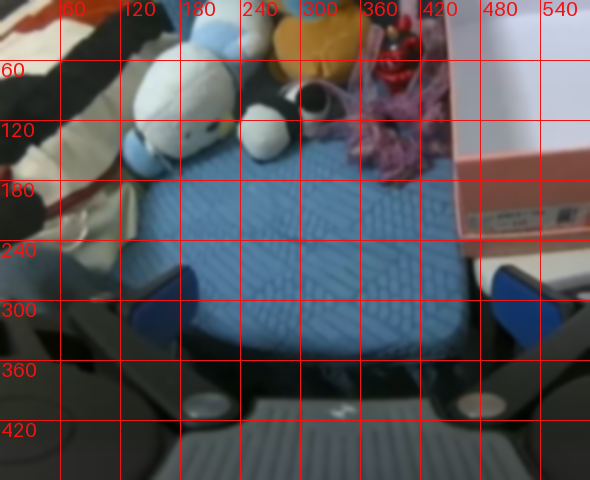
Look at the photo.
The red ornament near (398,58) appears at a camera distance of 16 in.
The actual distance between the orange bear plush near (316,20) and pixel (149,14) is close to 11 in.
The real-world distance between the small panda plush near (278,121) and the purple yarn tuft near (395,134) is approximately 5 in.
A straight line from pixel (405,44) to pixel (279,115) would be 6 in long.
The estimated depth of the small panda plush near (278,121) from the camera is 18 in.
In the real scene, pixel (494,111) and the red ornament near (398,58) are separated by 4 in, point to point.
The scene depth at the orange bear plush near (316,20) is 18 in.
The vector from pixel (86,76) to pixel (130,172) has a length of 5 in.
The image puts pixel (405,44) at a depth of 16 in.
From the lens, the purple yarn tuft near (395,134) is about 17 in away.
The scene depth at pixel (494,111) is 16 in.
